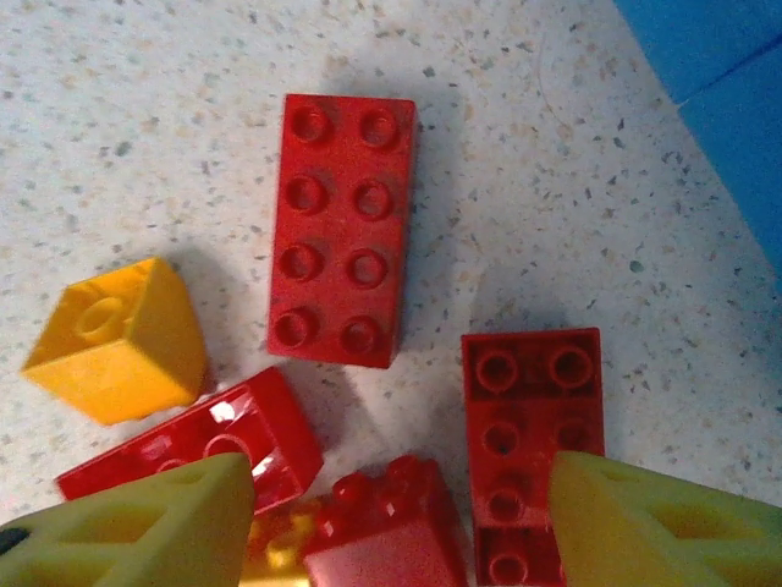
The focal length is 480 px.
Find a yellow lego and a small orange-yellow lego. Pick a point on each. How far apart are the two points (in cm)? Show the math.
Yellow lego: pixel (120, 351), depth ≈ 11.4 cm
Small orange-yellow lego: pixel (281, 532), depth ≈ 12.6 cm
Offset across the image ≈ 6.1 cm
Depth offset = 12.6 - 11.4 = 1.2 cm
Distance = √(offset across the image² + depth offset²) = √(6.1² + 1.2²) = 6.2 cm
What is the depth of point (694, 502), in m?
0.07
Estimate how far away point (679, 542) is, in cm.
5.9
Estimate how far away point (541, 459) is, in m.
0.11
